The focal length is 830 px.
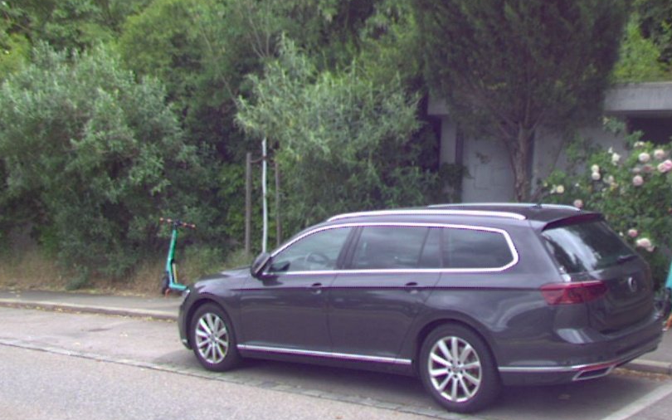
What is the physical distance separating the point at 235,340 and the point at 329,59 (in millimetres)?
6089

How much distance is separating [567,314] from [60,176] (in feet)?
34.3

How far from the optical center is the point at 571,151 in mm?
9279

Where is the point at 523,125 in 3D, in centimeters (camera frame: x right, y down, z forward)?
(220, -96, 965)

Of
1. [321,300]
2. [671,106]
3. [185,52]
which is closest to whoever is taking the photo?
[321,300]

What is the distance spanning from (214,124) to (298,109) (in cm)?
442

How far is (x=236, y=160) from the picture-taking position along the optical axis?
14.3m

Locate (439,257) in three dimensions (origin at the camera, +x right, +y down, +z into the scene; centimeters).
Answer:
(76, 34, 604)

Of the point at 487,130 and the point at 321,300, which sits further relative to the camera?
the point at 487,130

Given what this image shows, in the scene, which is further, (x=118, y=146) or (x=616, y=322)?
(x=118, y=146)

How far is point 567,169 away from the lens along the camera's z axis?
10.6m

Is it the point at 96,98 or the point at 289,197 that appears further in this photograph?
the point at 96,98

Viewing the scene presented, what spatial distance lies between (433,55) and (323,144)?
2.18 meters

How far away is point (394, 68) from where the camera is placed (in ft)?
36.3

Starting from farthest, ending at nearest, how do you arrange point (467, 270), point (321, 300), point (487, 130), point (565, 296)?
1. point (487, 130)
2. point (321, 300)
3. point (467, 270)
4. point (565, 296)

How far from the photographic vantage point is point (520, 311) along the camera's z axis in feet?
18.7

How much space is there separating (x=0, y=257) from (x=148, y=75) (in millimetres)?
5345

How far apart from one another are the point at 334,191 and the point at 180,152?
4018mm

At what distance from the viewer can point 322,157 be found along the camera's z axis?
32.8 feet

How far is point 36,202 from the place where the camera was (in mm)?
18267

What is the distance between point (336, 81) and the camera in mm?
11599

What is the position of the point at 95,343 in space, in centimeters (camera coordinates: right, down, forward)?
(-278, 151, 976)

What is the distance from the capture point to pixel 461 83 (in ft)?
31.0
